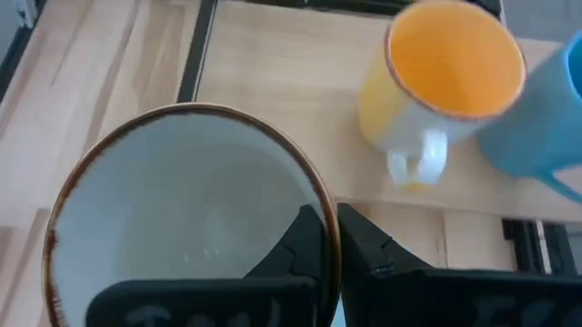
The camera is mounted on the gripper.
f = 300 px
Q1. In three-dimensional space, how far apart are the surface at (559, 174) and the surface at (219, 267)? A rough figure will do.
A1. Approx. 31 centimeters

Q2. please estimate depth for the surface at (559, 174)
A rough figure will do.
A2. Approx. 27 centimeters

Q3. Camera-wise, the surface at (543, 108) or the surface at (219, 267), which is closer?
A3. The surface at (219, 267)

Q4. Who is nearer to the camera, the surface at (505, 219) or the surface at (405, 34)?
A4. The surface at (405, 34)

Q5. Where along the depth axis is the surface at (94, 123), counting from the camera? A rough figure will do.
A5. Approx. 41 centimeters

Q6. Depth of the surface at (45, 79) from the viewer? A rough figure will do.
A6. Approx. 42 centimeters

